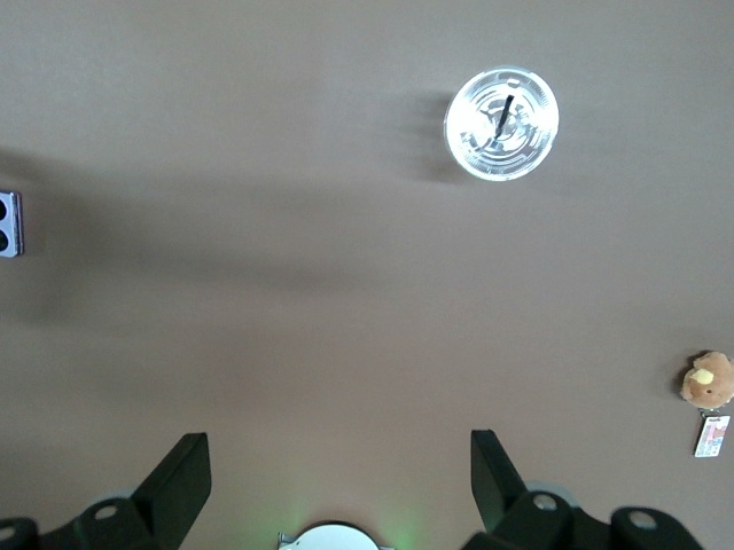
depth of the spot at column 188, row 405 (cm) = 64.8
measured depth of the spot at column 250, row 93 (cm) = 52.2
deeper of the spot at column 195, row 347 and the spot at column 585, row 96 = spot at column 195, row 347
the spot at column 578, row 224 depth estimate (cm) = 55.5
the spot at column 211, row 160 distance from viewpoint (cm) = 54.6
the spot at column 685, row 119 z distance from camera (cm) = 51.5
